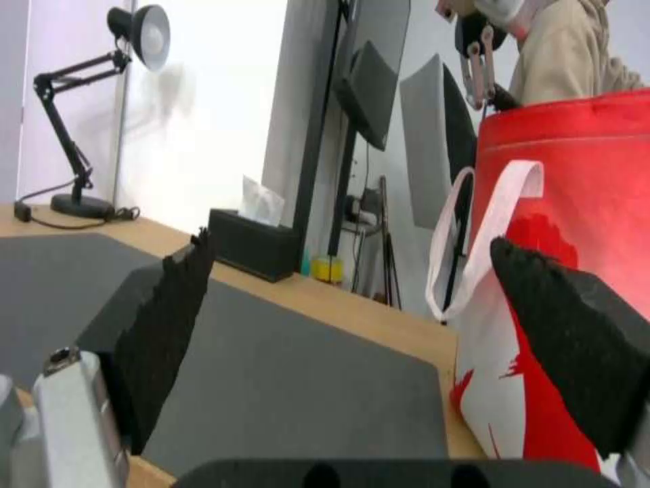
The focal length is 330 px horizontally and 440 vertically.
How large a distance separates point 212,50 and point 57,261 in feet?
2.192

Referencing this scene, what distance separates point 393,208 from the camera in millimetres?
3218

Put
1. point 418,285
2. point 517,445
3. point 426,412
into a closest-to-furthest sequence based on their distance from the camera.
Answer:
point 517,445 → point 426,412 → point 418,285

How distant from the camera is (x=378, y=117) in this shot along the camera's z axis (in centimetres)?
141.8

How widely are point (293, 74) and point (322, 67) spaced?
95 millimetres

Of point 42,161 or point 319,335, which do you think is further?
point 42,161

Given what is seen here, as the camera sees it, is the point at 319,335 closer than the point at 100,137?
Yes

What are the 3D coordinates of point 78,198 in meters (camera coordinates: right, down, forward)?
(-0.722, -0.103, 0.973)

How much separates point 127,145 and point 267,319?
36.10 inches

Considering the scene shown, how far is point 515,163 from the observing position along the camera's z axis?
27.2cm

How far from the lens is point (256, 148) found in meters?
1.013

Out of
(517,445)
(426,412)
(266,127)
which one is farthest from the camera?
(266,127)

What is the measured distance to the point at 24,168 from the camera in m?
1.318

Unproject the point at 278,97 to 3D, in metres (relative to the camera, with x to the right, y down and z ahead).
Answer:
(-0.140, -0.339, 1.016)

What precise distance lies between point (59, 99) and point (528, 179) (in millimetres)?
1524

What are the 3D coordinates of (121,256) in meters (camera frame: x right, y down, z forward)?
(-0.423, 0.018, 0.693)

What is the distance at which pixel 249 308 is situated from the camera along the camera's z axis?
626 mm

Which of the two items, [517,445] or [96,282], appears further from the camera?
[96,282]

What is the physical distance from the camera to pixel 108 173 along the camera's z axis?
121.1cm

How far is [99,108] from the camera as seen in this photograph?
3.913 feet

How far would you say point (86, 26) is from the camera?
1168mm

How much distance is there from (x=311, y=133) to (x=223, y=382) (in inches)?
31.17

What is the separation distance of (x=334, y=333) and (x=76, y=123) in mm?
1197
